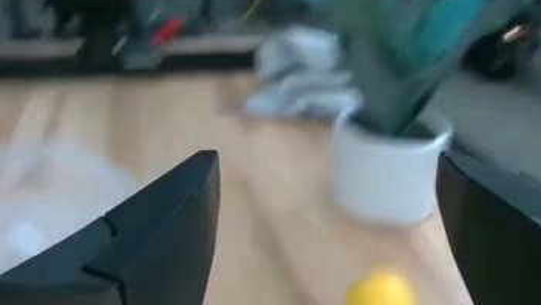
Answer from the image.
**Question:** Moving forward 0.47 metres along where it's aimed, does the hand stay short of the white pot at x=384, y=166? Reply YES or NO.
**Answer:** NO.

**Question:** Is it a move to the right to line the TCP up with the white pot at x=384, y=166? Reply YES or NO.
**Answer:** YES.

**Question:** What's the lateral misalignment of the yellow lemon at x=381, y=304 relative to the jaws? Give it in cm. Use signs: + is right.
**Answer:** 4

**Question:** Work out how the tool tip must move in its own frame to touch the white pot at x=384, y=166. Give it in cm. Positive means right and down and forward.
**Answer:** (6, 15, 27)

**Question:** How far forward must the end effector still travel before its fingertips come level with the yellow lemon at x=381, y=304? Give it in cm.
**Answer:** 14

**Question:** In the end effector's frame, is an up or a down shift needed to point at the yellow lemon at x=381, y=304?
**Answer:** down

